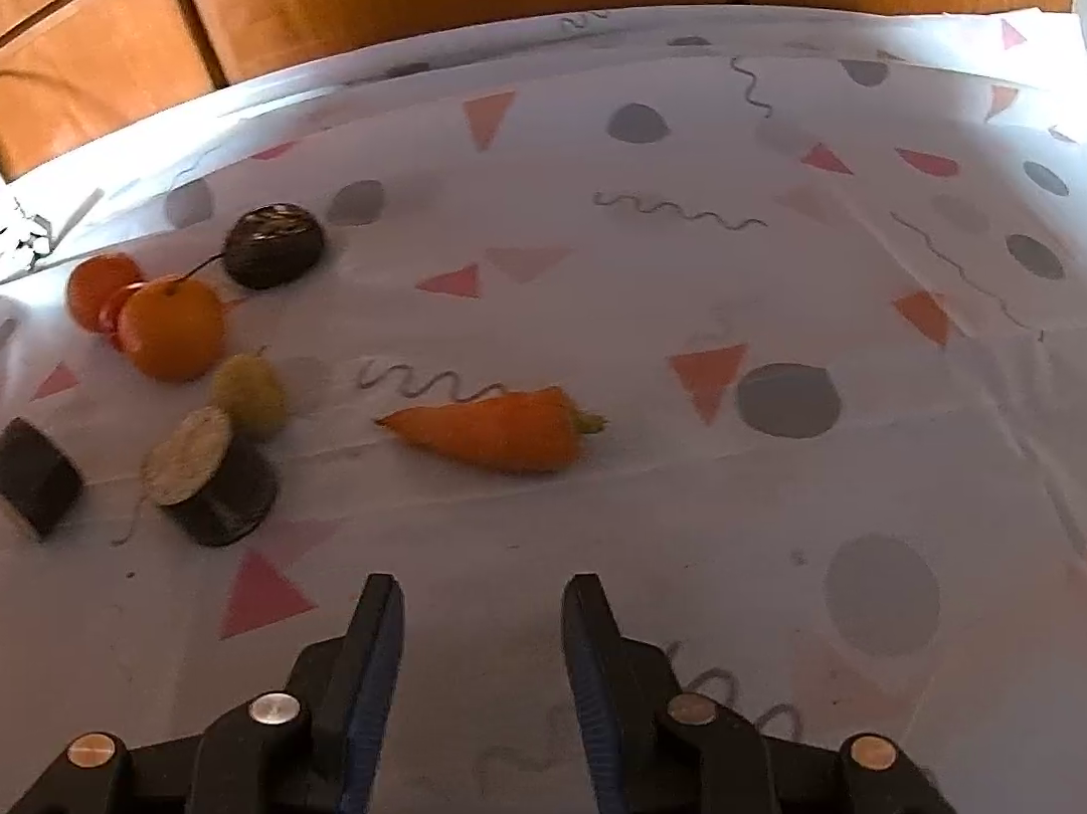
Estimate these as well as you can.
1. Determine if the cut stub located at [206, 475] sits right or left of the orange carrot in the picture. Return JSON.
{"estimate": "left"}
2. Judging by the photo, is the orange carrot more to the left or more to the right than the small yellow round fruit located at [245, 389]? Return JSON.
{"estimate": "right"}
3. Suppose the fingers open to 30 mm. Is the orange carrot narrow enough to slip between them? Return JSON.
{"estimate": true}
